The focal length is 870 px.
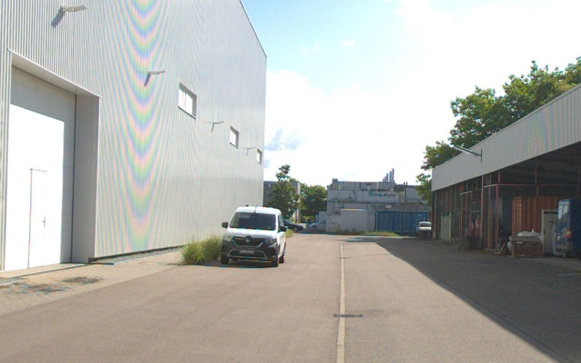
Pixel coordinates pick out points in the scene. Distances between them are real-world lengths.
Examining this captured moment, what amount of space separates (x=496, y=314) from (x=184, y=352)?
6253mm

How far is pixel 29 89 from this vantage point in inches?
823

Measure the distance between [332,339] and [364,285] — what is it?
31.3 feet

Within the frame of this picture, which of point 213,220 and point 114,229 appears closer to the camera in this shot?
point 114,229

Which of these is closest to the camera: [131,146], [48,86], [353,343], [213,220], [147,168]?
[353,343]

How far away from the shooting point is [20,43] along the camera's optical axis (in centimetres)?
1850

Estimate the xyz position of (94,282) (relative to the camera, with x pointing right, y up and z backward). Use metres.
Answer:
(-4.11, -2.02, -18.44)

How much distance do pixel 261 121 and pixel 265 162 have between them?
3.72 metres

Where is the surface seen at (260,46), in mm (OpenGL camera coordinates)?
(-2327, 10047, -68441)

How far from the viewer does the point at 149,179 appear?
30.7 m

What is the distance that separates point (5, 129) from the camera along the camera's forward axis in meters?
17.8

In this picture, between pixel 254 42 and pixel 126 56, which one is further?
pixel 254 42

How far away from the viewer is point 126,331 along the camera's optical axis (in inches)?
446

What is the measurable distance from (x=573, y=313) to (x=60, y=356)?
27.7 ft

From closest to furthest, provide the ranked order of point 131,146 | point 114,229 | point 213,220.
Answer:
1. point 114,229
2. point 131,146
3. point 213,220

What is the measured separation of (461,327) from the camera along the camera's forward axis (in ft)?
40.6

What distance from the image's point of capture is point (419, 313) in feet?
48.1

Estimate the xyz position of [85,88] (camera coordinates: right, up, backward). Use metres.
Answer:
(-5.30, 2.30, -23.01)

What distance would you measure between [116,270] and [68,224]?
2637mm

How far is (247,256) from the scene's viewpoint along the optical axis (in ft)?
86.9

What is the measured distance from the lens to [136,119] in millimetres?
28628

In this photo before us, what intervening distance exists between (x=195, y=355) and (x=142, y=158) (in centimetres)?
2032

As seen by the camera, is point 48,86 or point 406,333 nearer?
point 406,333
